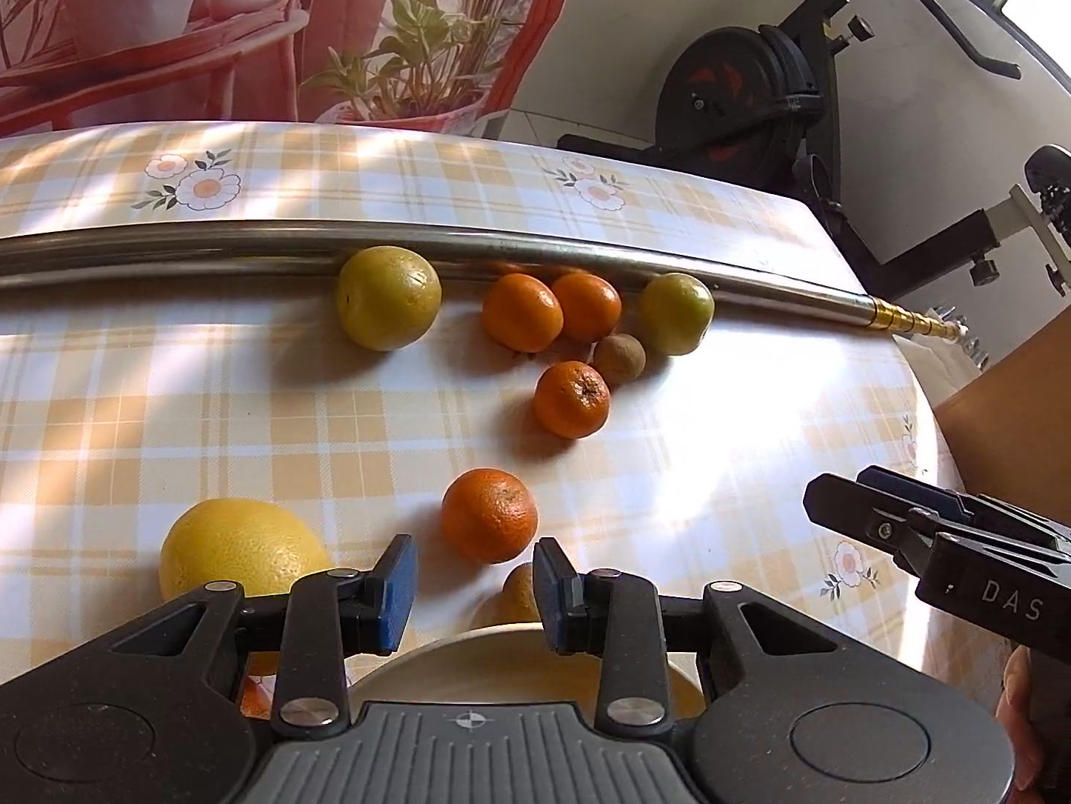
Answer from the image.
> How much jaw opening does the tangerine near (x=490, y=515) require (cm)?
approximately 3.8 cm
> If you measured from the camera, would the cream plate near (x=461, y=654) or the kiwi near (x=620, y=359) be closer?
the cream plate
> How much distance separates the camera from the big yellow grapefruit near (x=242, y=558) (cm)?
approximately 14.7 cm
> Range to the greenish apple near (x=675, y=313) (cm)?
approximately 28.3 cm
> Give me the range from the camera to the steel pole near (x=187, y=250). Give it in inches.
approximately 8.9 in
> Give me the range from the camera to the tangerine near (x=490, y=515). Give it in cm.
approximately 20.3 cm
